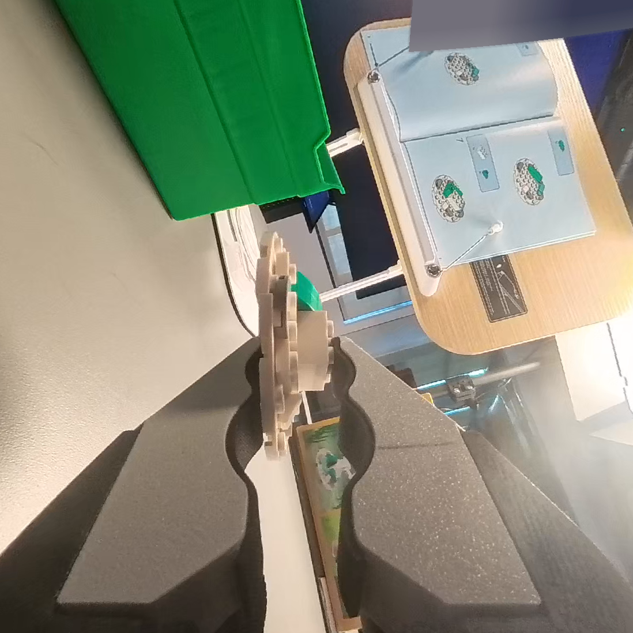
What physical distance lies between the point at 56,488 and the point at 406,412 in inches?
3.69

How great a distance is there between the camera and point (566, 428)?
15.008 ft

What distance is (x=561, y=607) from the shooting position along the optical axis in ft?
0.19

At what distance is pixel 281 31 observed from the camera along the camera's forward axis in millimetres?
227

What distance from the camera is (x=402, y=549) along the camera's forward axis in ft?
0.22

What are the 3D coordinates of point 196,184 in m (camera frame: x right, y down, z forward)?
(-0.068, -0.071, 0.273)

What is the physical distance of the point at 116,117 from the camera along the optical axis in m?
0.25

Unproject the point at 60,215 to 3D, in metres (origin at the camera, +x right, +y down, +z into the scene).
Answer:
(-0.090, -0.033, 0.166)

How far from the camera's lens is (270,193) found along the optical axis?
27.9cm

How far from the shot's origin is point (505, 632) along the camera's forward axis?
5.6 centimetres

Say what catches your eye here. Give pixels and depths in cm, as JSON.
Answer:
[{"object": "tan lego assembly", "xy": [279, 338], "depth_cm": 11.3}, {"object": "open instruction booklet", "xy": [492, 146], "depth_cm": 47.4}, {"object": "wooden stand", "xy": [546, 290], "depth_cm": 44.4}]

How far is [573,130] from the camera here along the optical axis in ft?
1.63
